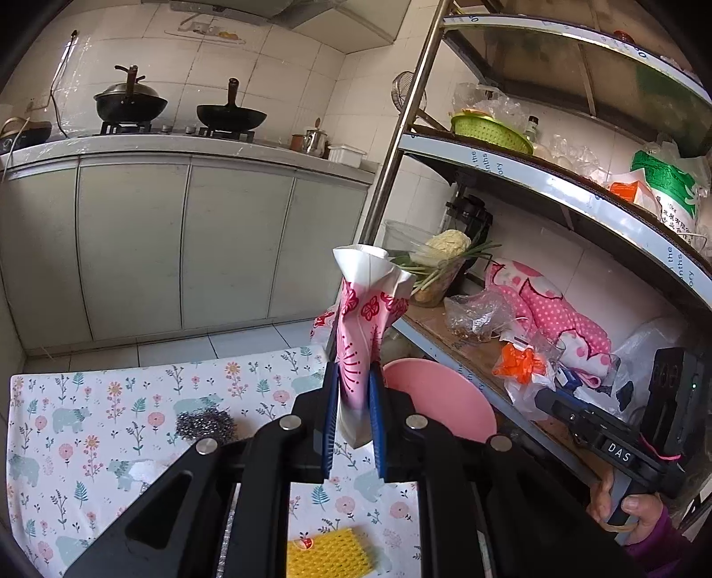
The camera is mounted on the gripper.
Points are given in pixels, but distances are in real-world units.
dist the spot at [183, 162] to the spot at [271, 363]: 70.8 cm.
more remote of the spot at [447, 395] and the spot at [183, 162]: The spot at [183, 162].
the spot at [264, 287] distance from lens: 110.4 cm.
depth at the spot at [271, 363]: 38.0 cm.
